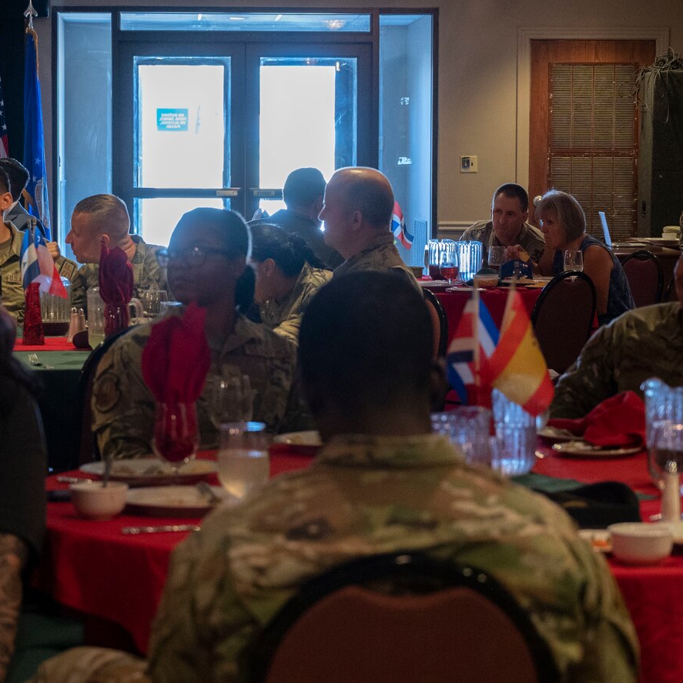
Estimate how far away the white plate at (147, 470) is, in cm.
275.2
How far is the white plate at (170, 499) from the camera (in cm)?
249.8
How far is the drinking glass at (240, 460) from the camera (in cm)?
242.6
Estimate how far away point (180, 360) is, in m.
2.842
